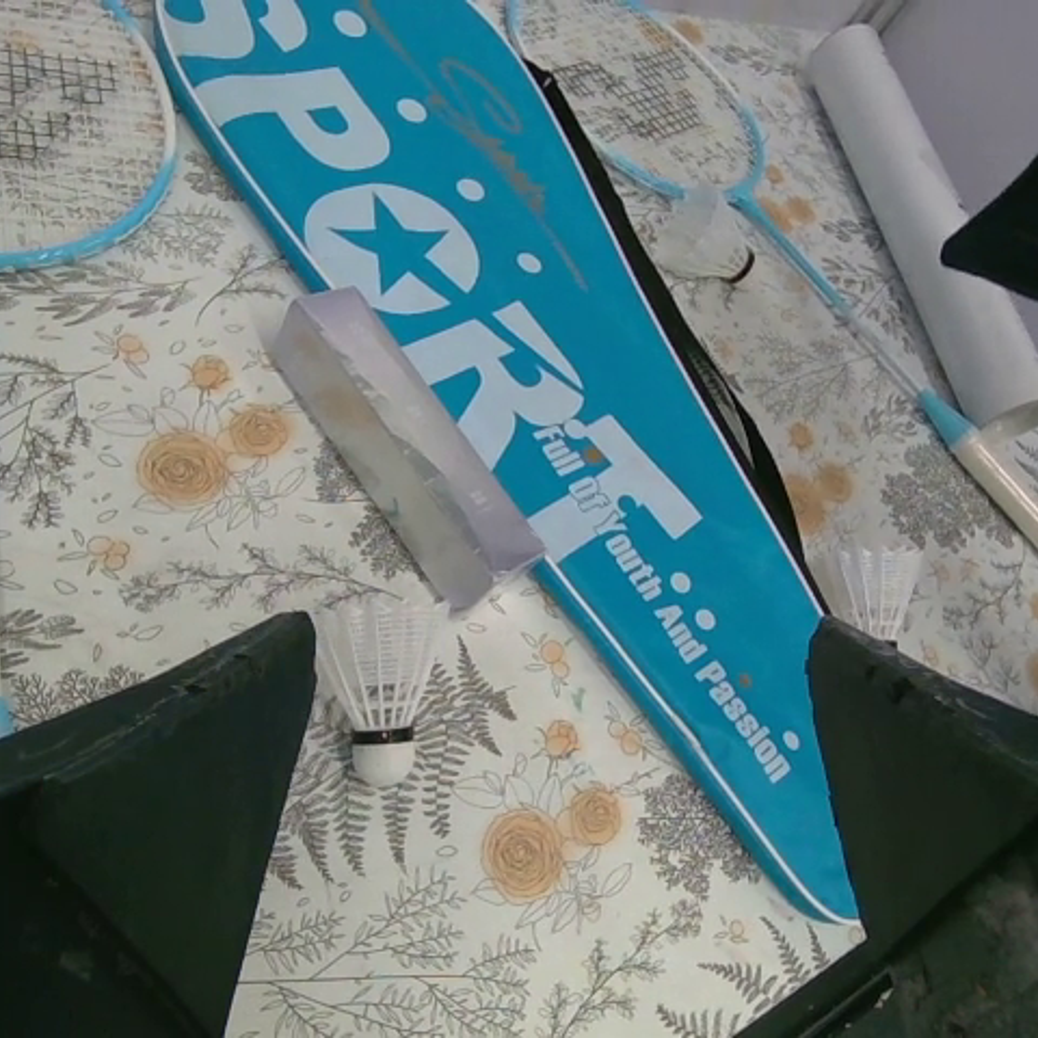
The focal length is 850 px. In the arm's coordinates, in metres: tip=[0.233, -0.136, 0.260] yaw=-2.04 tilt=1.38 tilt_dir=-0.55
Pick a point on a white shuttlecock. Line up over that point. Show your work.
White shuttlecock: pixel (377, 643)
Going straight down, the gripper lands at: (320, 835)
Error right in the picture ≈ 0.006 m
Error up in the picture ≈ 0.070 m
Picture right, in the arm's axes = (cos(yaw), sin(yaw)) = (cos(-2.04), sin(-2.04)) = (-0.452, -0.892)
Picture up, in the arm's axes = (-sin(yaw), cos(yaw)) = (0.892, -0.452)
Move = error right × picture right + error up × picture up = 0.006 × (-0.452, -0.892) + 0.070 × (0.892, -0.452) = (0.060, -0.037) m
Goal = tip + move = (0.233, -0.136) + (0.060, -0.037) = (0.293, -0.173) m
Distance to move = √(0.060² + (-0.037)²) = 0.070 m
Lined up before the move (within 0.02 m)? 0.070 ≥ 0.02, so no
